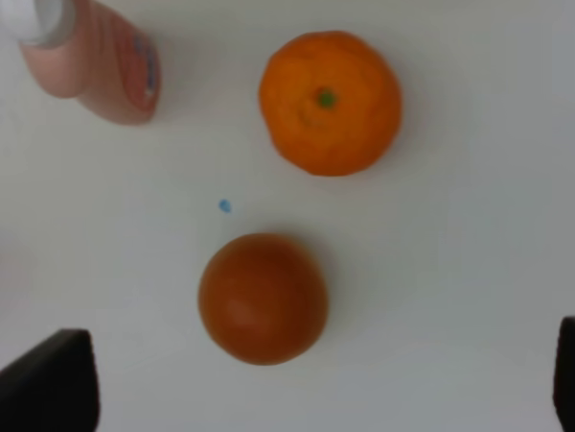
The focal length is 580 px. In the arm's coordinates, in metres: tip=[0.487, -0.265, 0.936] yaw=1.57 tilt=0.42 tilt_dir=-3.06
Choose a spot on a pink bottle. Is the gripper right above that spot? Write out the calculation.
Pink bottle: pixel (83, 53)
Spot straight below the gripper: (327, 269)
Offset right in the image ~ -0.103 m
Offset up in the image ~ 0.100 m
Image right, in the arm's axes = (cos(yaw), sin(yaw)) = (cos(1.57), sin(1.57)) = (0.001, 1.000)
Image up, in the arm's axes = (-sin(yaw), cos(yaw)) = (-1.000, 0.001)
Move = offset right * image right + offset up * image up = -0.103 * (0.001, 1.000) + 0.100 * (-1.000, 0.001) = (-0.100, -0.103) m
Goal = tip + move = (0.487, -0.265) + (-0.100, -0.103) = (0.387, -0.368) m
Length of the move = sqrt((-0.100)**2 + (-0.103)**2) = 0.144 m
Lined up (within 0.02 m)? 0.144 >= 0.02, so no
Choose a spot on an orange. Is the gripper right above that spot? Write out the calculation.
Orange: pixel (331, 98)
Spot straight below the gripper: (327, 269)
Offset right in the image ~ 0.003 m
Offset up in the image ~ 0.086 m
Image right, in the arm's axes = (cos(yaw), sin(yaw)) = (cos(1.57), sin(1.57)) = (0.001, 1.000)
Image up, in the arm's axes = (-sin(yaw), cos(yaw)) = (-1.000, 0.001)
Move = offset right * image right + offset up * image up = 0.003 * (0.001, 1.000) + 0.086 * (-1.000, 0.001) = (-0.086, 0.003) m
Goal = tip + move = (0.487, -0.265) + (-0.086, 0.003) = (0.401, -0.262) m
Length of the move = sqrt((-0.086)**2 + 0.003**2) = 0.086 m
Lined up (within 0.02 m)? 0.086 >= 0.02, so no
